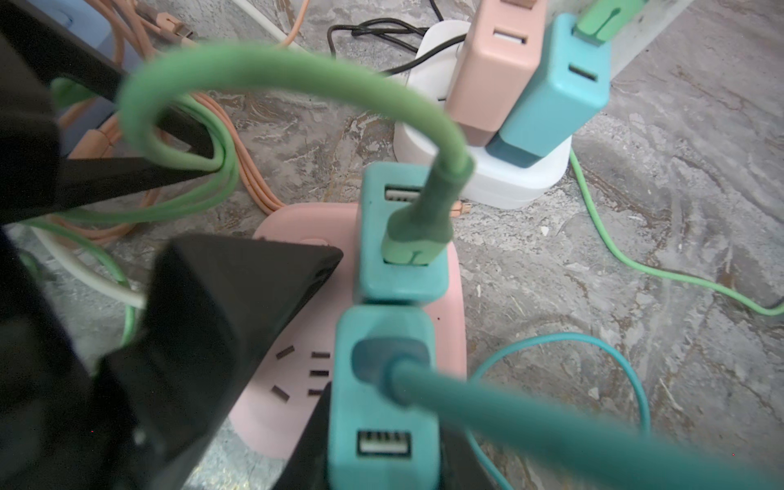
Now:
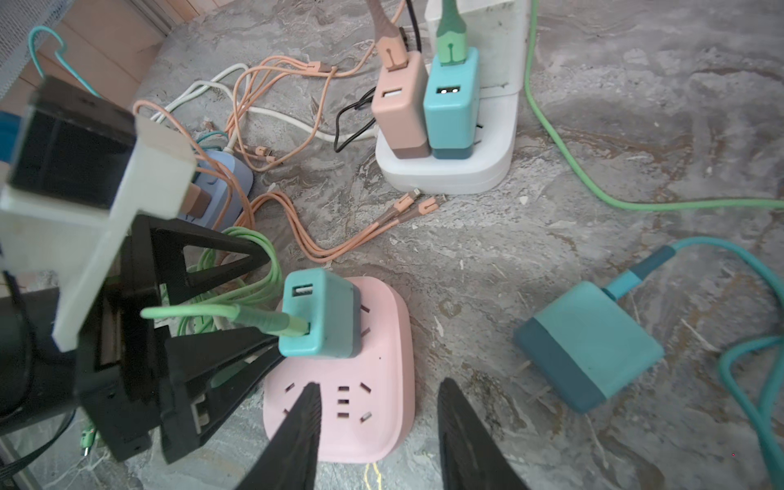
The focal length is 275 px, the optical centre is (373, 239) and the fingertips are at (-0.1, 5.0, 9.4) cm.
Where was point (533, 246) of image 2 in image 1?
[552, 285]
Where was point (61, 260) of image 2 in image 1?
out of view
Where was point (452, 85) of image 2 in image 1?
[588, 69]
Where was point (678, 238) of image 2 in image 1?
[660, 303]
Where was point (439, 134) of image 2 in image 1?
[531, 126]
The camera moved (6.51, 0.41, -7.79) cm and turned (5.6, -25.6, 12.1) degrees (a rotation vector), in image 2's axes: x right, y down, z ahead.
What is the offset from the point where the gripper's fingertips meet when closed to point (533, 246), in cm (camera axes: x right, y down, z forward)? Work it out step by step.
In image 1: (552, 285)
Lens distortion: small
Without the rotation = (552, 285) rotated by (-5.6, 25.6, -12.1) degrees = (849, 269)
Parallax in x = 849 − 533 = 316 px
Pixels from centre = 849 − 373 = 476 px
Depth = (focal length × move right − pixels from centre × move ahead) ÷ parallax = (275 × 6.51 − 476 × (-7.79)) ÷ 316 = (1790.25 − (-3708.04)) ÷ 316 = 5498.29 ÷ 316 = 17.4 cm
Right of the camera = (x − centre x) × depth ÷ focal length = (533 − 373) × 17.4 ÷ 275 = 10.1 cm
Down from the camera = (y − centre y) × depth ÷ focal length = (246 − 239) × 17.4 ÷ 275 = 0.4 cm
From the fingertips = (right, down, depth) − fingertips = (10.1, 0.4, 17.4) − (-0.1, 5.0, 9.4) = (10.2, -4.6, 8.0) cm
Between the fingers? no
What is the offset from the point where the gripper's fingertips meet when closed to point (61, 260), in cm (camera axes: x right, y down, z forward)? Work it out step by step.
In image 1: out of view, so can't triangulate
Depth ≈ 11.4 cm
Right of the camera = (x − centre x) × depth ÷ focal length = (61 − 373) × 11.4 ÷ 275 = -12.9 cm
Down from the camera = (y − centre y) × depth ÷ focal length = (260 − 239) × 11.4 ÷ 275 = 0.9 cm
From the fingertips = (right, down, depth) − fingertips = (-12.9, 0.9, 11.4) − (-0.1, 5.0, 9.4) = (-12.8, -4.1, 2.0) cm
Between the fingers? no
